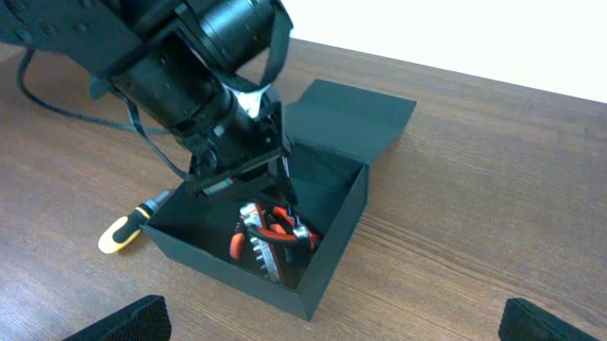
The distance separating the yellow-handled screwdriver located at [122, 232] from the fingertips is 43.8 centimetres.
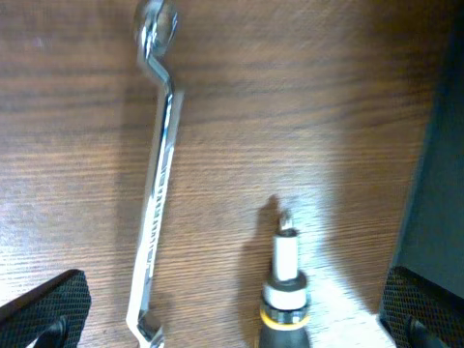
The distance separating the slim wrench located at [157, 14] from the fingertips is 9.5 centimetres.
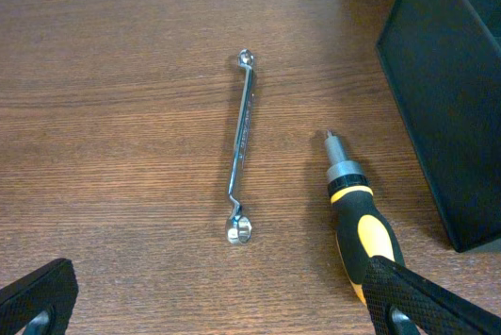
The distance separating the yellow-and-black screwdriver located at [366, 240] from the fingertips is 9.9 centimetres.
